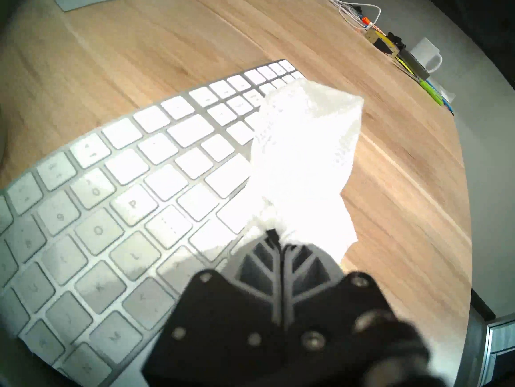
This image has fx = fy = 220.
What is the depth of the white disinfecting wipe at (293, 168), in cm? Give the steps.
Physical span ≈ 6.2 cm
Edge pixels: (252, 166), (351, 172)
Span in the image = sqrt((351 - 252)^2 + (172 - 166)^2) = 99 px
Distance = focal length * physical span / span in the image = 220 * 6.2 / 99 = 13.8 cm
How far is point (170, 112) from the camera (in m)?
0.128
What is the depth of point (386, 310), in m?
0.060
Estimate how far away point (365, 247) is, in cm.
15.5
